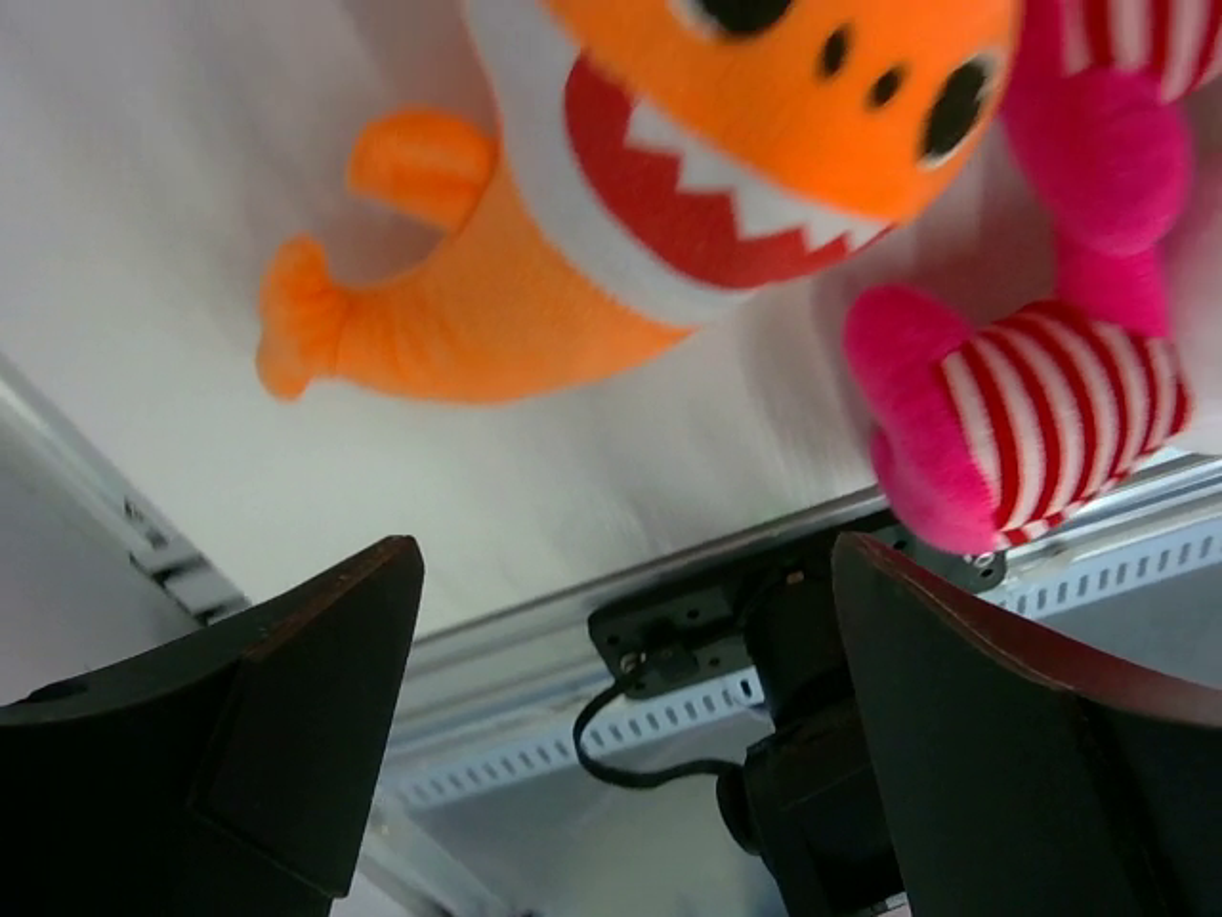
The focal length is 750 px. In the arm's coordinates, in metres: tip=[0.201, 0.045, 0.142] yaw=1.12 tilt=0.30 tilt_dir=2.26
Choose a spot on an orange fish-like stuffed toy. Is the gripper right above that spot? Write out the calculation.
Orange fish-like stuffed toy: at (694, 153)
Where the gripper would land: (593, 375)
Offset right in the image ≈ 0.018 m
Offset up in the image ≈ 0.069 m
Image right, in the arm's axes = (cos(yaw), sin(yaw)) = (cos(1.12), sin(1.12)) = (0.436, 0.900)
Image up, in the arm's axes = (-sin(yaw), cos(yaw)) = (-0.900, 0.436)
Move = offset right × image right + offset up × image up = 0.018 × (0.436, 0.900) + 0.069 × (-0.900, 0.436) = (-0.054, 0.046) m
Goal = tip + move = (0.201, 0.045) + (-0.054, 0.046) = (0.147, 0.091) m
Distance to move = √((-0.054)² + 0.046²) = 0.071 m
Lined up (within 0.02 m)? 0.071 ≥ 0.02, so no
